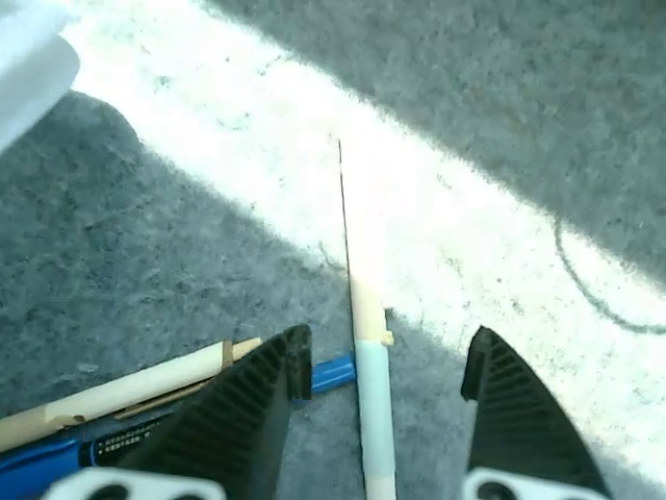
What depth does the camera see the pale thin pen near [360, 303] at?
approx. 7.0 inches
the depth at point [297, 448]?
approx. 7.0 inches
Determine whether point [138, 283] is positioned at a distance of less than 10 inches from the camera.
yes
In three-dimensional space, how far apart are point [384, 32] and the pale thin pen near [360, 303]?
approx. 4.0 inches
